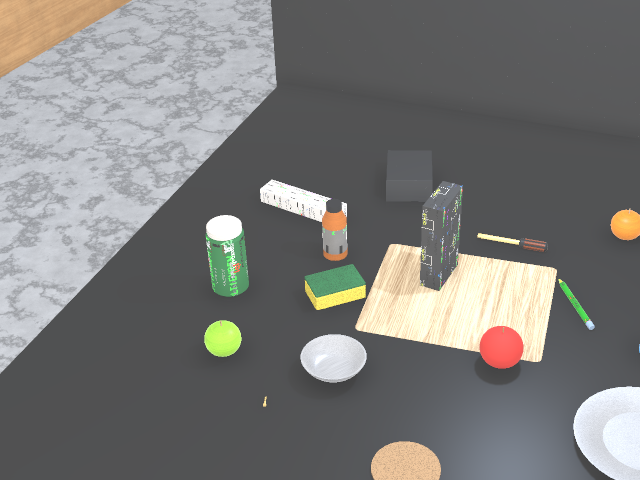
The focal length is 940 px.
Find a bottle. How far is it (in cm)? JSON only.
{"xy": [334, 231], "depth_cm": 178.9}
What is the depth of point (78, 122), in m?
3.645
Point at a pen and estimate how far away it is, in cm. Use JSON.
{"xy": [576, 305], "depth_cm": 168.1}
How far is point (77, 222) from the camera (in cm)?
308.5
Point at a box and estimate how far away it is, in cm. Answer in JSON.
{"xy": [440, 235], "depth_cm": 166.9}
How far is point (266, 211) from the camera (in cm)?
197.7
